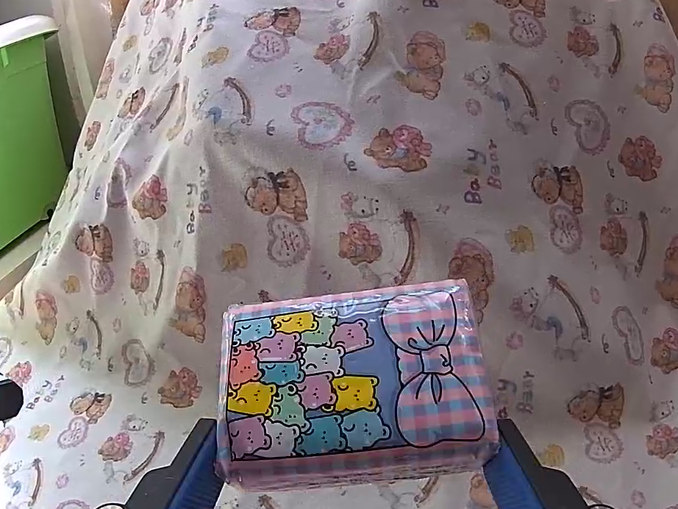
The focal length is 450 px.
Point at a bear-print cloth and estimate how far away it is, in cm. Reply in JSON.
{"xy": [399, 59], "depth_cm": 23.0}
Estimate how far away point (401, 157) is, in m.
0.22
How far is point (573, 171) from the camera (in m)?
0.24
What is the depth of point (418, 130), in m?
0.22
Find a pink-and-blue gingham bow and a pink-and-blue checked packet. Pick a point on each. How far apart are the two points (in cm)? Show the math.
Pink-and-blue gingham bow: pixel (436, 404), depth ≈ 10.7 cm
Pink-and-blue checked packet: pixel (346, 388), depth ≈ 11.2 cm
Offset across the image ≈ 2.2 cm
Depth offset = 11.2 - 10.7 = 0.5 cm
Distance = sqrt(offset across the image^2 + depth offset^2) = sqrt(2.2^2 + 0.5^2) = 2.3 cm
